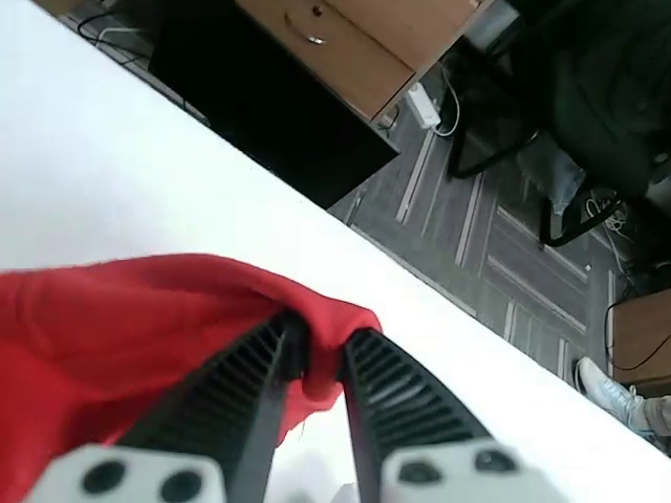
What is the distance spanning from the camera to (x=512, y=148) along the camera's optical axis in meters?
1.396

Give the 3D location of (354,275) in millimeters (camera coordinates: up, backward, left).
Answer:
(-17, -338, -7)

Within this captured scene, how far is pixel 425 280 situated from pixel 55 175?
114.3cm

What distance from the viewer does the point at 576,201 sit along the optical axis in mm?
1843

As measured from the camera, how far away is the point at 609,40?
1416 mm

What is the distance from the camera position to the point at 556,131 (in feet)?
4.186

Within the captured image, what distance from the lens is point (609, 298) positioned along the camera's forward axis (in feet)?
5.691

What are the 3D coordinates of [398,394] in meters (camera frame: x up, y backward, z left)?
(-0.030, -0.099, -0.011)

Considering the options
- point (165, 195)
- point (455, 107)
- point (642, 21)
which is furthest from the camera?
point (455, 107)

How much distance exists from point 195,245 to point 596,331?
1.650 metres

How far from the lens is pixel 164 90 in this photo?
114.8 centimetres

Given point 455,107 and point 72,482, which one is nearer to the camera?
point 72,482

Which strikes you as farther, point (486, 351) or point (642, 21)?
point (642, 21)

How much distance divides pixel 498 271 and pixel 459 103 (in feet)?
2.211

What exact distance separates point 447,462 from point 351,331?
0.056 m

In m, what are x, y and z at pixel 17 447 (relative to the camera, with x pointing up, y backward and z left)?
(-0.072, -0.173, 0.121)

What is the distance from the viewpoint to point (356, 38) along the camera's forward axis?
1.039 m

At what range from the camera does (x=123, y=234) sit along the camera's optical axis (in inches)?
10.64

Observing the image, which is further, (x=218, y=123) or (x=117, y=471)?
(x=218, y=123)

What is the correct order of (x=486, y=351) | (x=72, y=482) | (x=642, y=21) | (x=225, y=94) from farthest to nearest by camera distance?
(x=642, y=21), (x=225, y=94), (x=486, y=351), (x=72, y=482)

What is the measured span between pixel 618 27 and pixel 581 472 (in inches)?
57.38

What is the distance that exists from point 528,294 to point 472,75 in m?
0.854

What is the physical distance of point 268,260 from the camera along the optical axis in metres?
0.309
